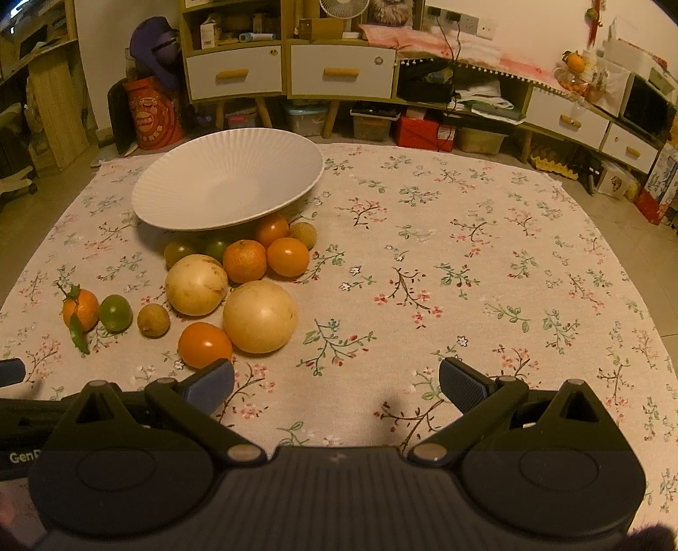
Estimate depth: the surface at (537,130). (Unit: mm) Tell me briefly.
The surface at (537,130) is at a depth of 990 mm.

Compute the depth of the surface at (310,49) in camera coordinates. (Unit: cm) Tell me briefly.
From the lens, the surface at (310,49) is about 85.5 cm away.

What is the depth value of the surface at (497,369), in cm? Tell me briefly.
From where the picture was taken, the surface at (497,369) is about 20.6 cm away.

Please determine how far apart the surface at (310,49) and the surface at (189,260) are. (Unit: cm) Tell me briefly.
The 3D distance between the surface at (310,49) and the surface at (189,260) comes to 101.6 cm.

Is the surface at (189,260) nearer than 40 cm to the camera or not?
yes

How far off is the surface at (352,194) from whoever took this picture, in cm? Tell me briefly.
The depth of the surface at (352,194) is 34.2 cm.

